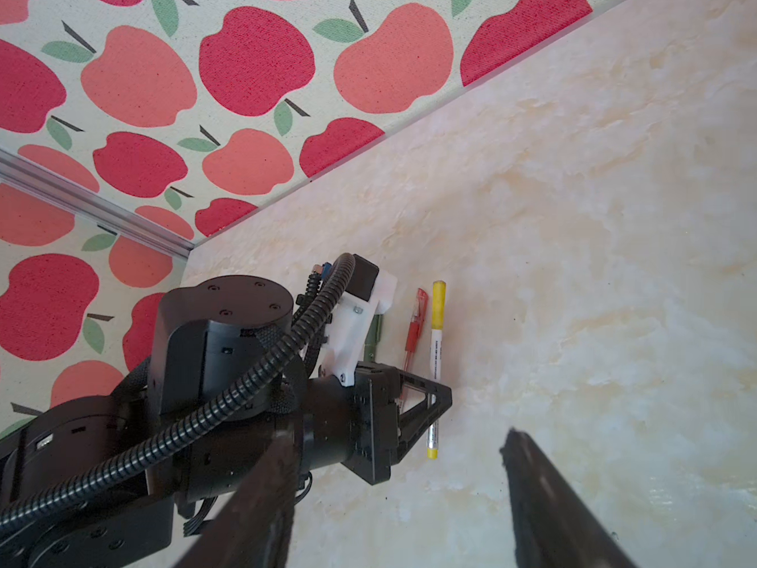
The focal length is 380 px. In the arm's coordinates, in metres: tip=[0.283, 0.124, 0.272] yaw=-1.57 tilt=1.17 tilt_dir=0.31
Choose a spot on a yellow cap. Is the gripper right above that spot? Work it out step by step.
Yellow cap: pixel (437, 286)
Going straight down, the gripper lands at: (609, 491)
Error right in the picture ≈ -0.102 m
Error up in the picture ≈ 0.165 m
Picture right, in the arm's axes = (cos(yaw), sin(yaw)) = (cos(-1.57), sin(-1.57)) = (0.001, -1.000)
Picture up, in the arm's axes = (-sin(yaw), cos(yaw)) = (1.000, 0.001)
Move = error right × picture right + error up × picture up = -0.102 × (0.001, -1.000) + 0.165 × (1.000, 0.001) = (0.165, 0.102) m
Goal = tip + move = (0.283, 0.124) + (0.165, 0.102) = (0.448, 0.226) m
Length of the move = √(0.165² + 0.102²) = 0.194 m
Lined up (within 0.02 m)? 0.194 ≥ 0.02, so no
